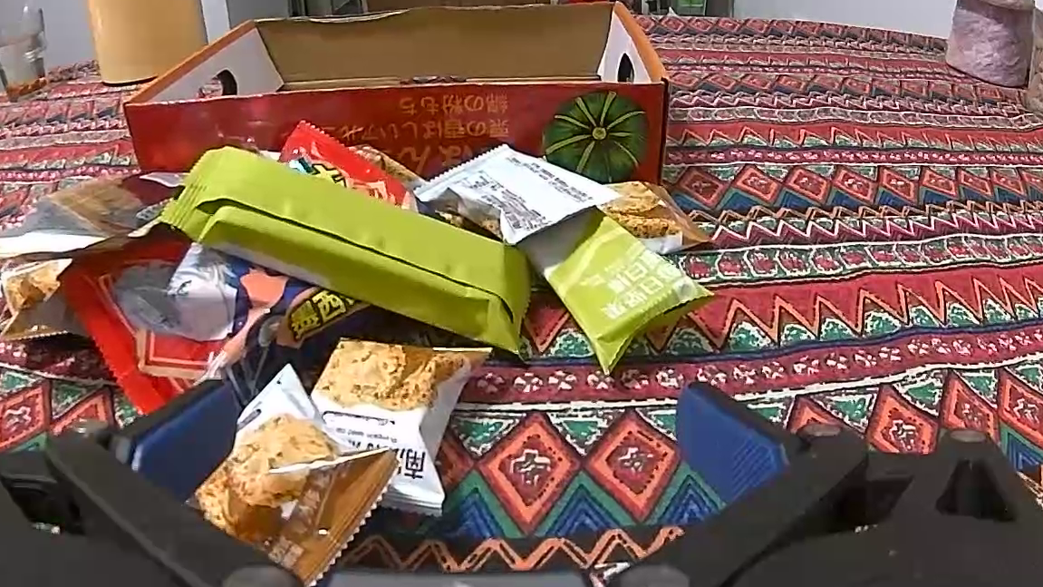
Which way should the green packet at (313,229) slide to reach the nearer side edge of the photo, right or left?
left
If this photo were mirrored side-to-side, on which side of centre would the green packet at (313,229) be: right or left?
right
